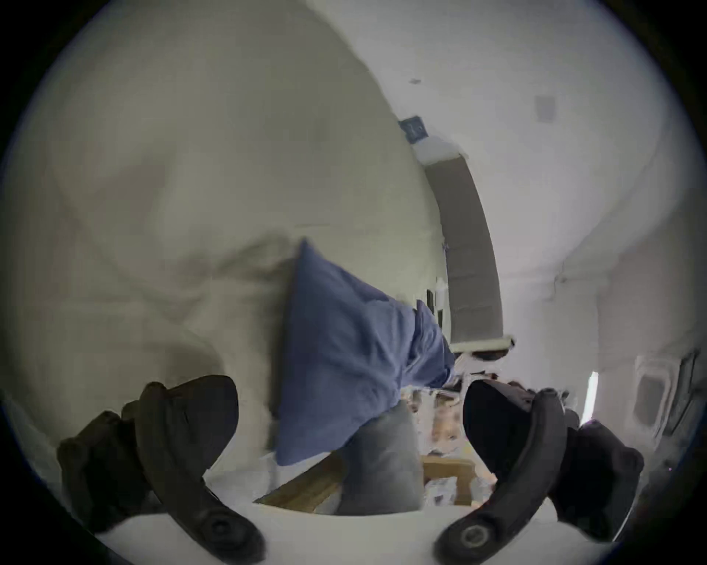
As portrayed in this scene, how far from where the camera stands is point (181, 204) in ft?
0.254

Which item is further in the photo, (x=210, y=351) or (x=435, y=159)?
(x=435, y=159)

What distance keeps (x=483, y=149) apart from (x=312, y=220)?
1.559 meters

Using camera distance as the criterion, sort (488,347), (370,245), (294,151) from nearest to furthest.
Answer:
(294,151) → (370,245) → (488,347)

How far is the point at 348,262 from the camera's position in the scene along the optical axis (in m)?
0.219

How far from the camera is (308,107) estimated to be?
0.597ft

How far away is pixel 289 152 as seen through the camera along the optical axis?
0.153 metres

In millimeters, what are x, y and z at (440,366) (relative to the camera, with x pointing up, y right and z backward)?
(-167, 174, -377)

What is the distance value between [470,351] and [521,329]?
3.809m

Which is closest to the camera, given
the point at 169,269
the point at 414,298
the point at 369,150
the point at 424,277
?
the point at 169,269

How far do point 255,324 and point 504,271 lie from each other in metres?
4.448

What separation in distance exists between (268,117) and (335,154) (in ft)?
0.348

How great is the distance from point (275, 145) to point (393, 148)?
1.681 ft

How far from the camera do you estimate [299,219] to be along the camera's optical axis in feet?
0.520

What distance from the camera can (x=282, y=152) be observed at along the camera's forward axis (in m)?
0.145

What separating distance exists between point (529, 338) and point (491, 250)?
3914 mm

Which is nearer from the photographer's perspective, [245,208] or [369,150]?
[245,208]

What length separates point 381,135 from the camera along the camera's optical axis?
441 millimetres

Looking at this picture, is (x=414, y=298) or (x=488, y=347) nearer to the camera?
(x=414, y=298)

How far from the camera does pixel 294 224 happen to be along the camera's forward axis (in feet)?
0.501

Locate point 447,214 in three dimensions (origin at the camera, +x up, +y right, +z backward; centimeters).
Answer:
(39.2, 52.9, -107.0)

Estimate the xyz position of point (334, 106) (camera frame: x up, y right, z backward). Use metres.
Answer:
(0.264, -0.028, -0.239)

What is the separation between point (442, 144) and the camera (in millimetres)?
1098
